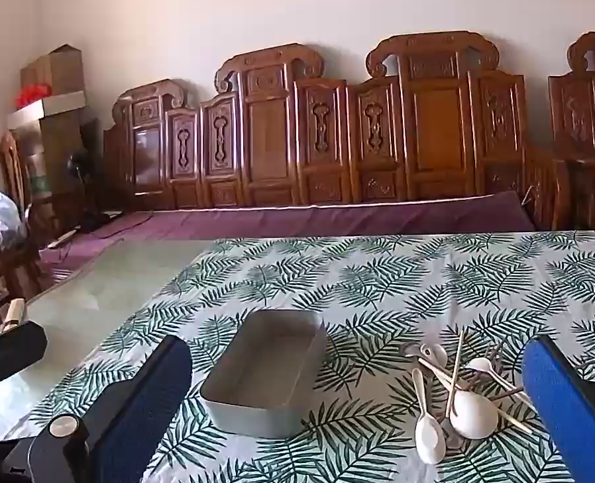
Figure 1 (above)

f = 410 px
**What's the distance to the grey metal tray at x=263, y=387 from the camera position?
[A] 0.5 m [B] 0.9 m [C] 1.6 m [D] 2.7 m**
[A]

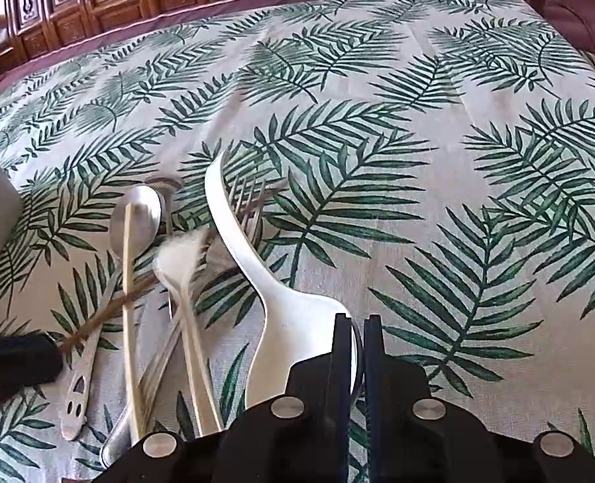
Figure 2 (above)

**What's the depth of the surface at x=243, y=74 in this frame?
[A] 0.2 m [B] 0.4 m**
[B]

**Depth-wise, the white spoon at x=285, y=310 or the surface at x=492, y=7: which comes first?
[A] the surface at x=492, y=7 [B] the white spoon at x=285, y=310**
[B]

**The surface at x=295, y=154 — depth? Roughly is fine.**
0.3 m

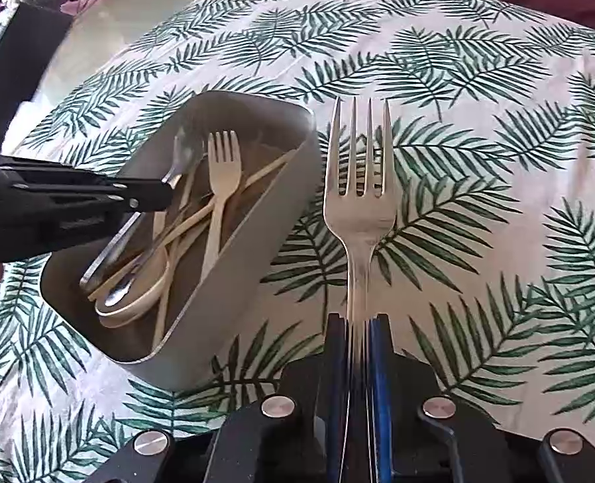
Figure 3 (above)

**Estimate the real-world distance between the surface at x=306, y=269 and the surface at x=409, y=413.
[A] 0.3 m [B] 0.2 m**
[B]

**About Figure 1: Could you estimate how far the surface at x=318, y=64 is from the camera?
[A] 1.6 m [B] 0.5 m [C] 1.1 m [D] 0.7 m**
[A]

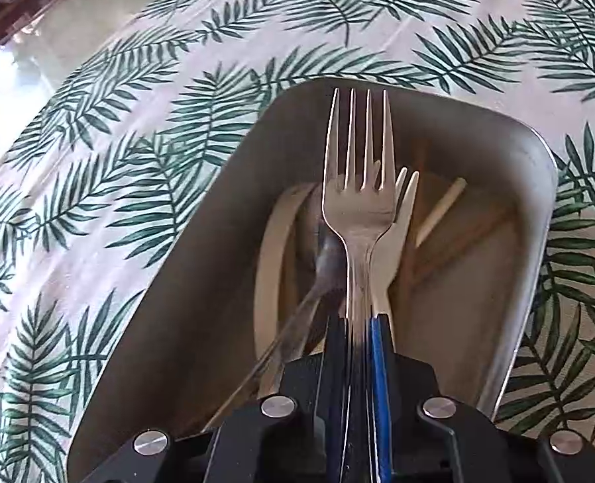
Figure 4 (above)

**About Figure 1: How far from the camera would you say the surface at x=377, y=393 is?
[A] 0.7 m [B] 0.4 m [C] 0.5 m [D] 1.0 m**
[C]

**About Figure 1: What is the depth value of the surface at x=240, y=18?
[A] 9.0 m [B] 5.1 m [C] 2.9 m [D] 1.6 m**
[D]

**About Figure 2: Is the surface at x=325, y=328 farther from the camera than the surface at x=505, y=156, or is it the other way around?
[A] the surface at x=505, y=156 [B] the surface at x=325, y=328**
[A]

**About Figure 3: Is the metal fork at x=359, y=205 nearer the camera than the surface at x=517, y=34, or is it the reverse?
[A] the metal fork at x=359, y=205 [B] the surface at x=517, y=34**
[A]

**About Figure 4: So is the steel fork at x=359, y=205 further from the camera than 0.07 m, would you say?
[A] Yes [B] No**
[A]

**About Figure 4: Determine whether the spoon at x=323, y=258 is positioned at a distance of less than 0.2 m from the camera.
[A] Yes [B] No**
[A]

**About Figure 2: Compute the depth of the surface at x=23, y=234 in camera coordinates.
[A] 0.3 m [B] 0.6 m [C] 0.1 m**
[A]

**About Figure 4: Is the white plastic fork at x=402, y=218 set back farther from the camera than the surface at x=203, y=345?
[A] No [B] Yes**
[A]

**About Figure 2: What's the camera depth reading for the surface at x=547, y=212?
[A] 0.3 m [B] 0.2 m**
[B]

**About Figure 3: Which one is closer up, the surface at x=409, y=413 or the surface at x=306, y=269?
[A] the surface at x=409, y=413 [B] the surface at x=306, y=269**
[A]

